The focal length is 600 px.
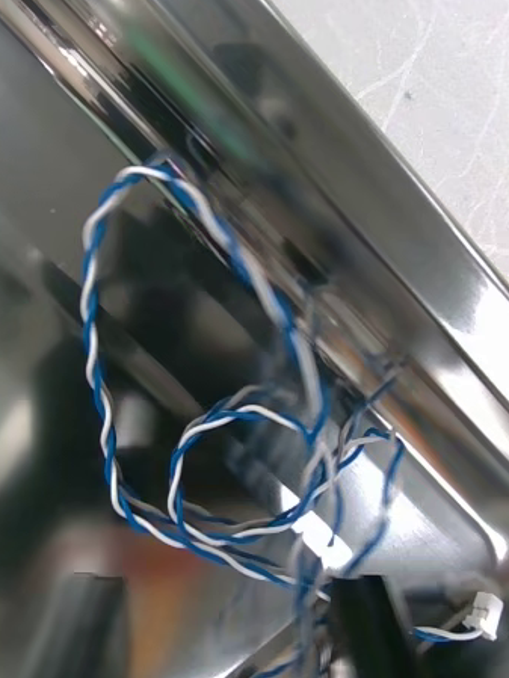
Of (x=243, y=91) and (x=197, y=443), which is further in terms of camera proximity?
(x=197, y=443)

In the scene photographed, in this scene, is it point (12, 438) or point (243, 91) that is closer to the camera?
point (243, 91)

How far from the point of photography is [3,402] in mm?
115

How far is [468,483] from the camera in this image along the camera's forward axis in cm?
12.5

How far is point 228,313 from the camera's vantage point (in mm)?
114

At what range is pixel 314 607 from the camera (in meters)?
0.133

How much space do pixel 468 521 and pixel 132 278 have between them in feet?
0.285

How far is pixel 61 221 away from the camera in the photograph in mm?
107

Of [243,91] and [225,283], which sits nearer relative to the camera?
[243,91]

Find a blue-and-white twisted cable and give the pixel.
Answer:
(94, 319)

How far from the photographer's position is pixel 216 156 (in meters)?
0.099

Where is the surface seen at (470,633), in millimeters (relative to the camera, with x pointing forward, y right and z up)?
(136, 47, -65)

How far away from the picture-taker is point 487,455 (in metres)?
0.114

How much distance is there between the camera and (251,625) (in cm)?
13.3

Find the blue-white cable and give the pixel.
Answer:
[183, 426]

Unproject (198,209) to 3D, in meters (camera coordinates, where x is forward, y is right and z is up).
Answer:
(0.107, -0.010, 0.024)

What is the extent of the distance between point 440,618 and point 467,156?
10.0cm

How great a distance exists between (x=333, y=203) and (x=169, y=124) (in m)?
0.036

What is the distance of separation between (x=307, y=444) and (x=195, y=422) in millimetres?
23
